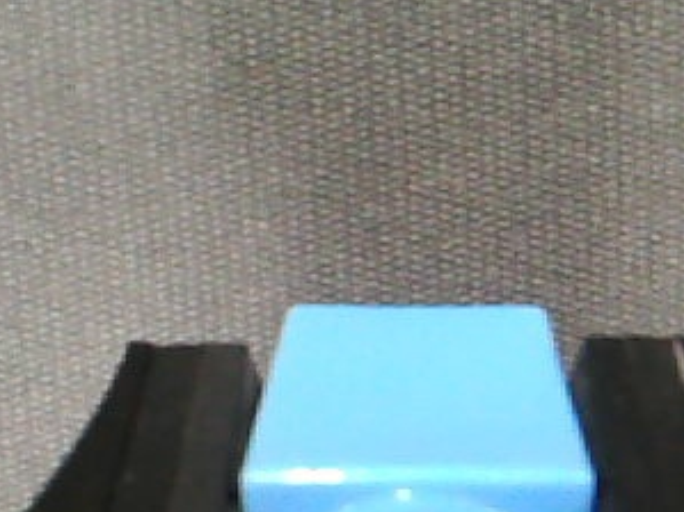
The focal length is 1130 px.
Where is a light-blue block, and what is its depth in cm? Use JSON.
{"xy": [419, 478], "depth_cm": 8.7}
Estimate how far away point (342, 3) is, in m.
0.18
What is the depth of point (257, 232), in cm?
18.8
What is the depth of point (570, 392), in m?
0.10
